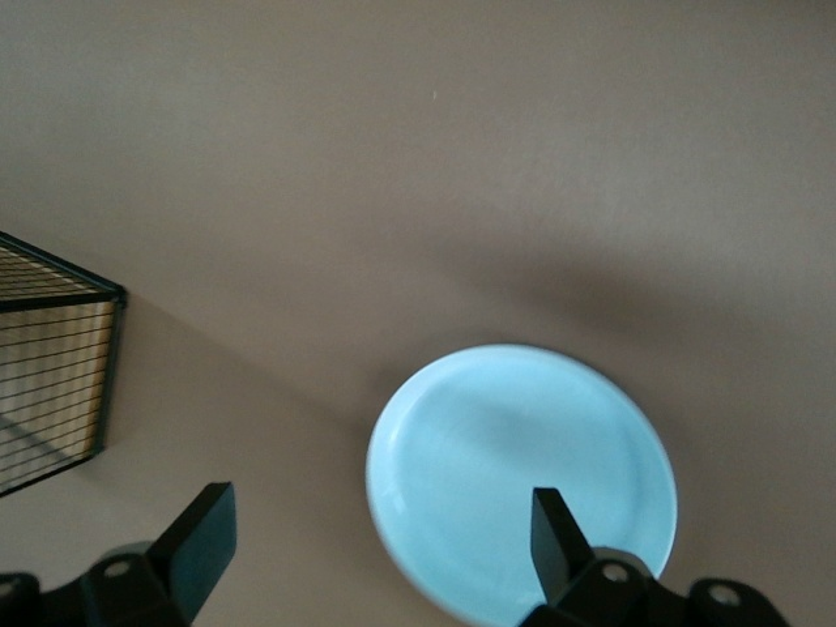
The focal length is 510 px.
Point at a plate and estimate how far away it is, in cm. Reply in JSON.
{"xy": [494, 423], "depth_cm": 31.7}
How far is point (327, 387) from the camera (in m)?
0.36
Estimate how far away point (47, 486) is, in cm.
47.7
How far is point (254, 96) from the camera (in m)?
0.34
